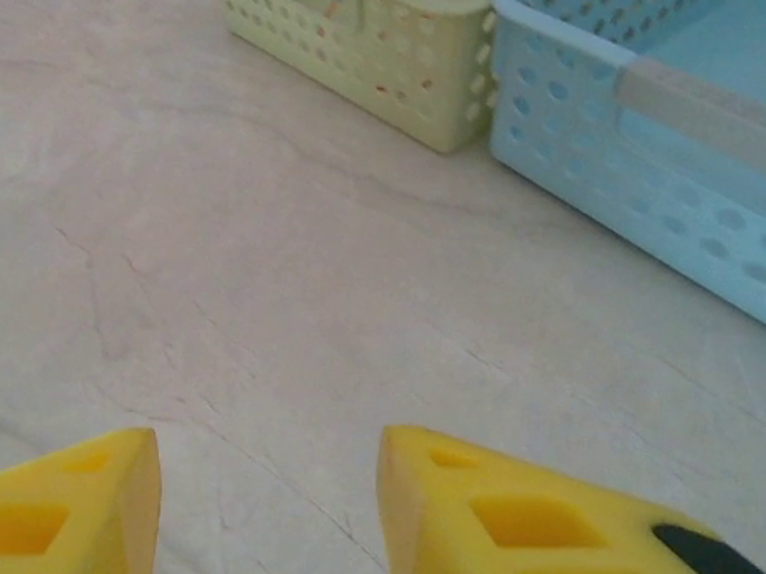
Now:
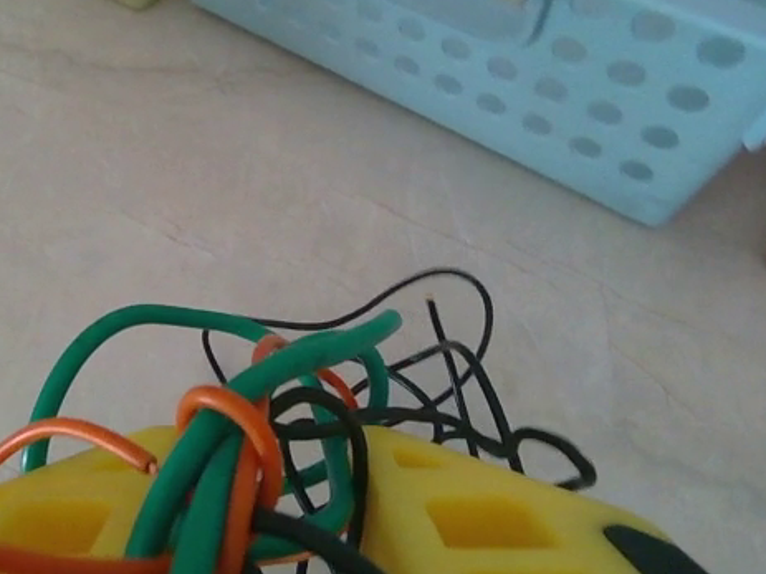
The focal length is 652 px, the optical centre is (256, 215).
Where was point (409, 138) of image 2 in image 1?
[700, 312]
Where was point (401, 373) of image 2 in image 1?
hidden
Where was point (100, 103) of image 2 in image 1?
[407, 227]
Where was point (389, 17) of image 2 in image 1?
[710, 205]
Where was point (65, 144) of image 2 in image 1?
[377, 255]
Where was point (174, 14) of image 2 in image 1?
[474, 162]
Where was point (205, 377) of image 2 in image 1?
hidden
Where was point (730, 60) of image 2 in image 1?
out of view
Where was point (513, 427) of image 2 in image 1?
out of view
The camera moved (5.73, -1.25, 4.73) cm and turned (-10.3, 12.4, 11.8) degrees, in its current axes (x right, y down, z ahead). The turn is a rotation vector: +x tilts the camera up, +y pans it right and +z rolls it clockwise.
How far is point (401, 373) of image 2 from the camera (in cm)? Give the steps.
In image 1: hidden, so can't triangulate
Depth by eye: about 17.8 cm
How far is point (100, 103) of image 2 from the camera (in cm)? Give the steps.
In image 1: (407, 227)
Lens distortion: small
Corrected for the turn = (407, 227) rotated by (10.3, -12.4, -11.8) degrees = (252, 94)
Disparity in x = 252 - 100 = 152 px
Pixels from centre = 252 - 256 = -4 px
Depth = (focal length * move right - pixels from centre * move ahead) / disparity = (652 * 5.73 - (-4) * 4.73) / 152 = (3735.96 - (-18.92)) / 152 = 3754.88 / 152 = 24.7 cm
